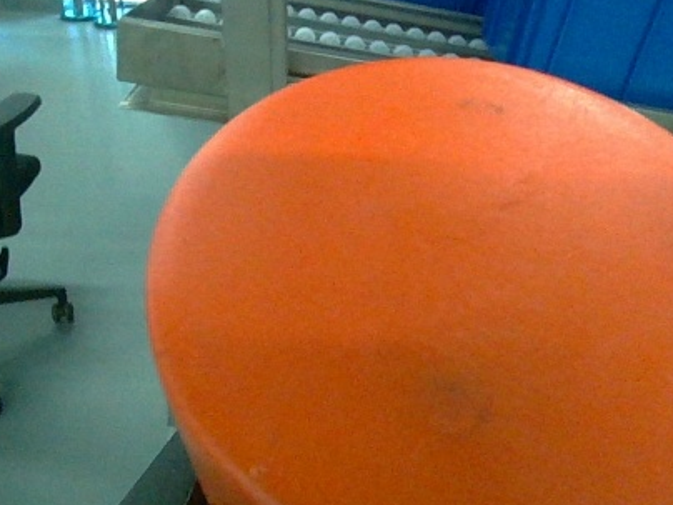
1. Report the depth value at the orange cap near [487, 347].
approximately 57 millimetres
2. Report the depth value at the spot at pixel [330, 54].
approximately 771 millimetres
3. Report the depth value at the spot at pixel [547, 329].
approximately 58 millimetres
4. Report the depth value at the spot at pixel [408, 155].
approximately 69 millimetres
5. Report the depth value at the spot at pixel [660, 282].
approximately 61 millimetres
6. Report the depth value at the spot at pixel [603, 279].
approximately 61 millimetres
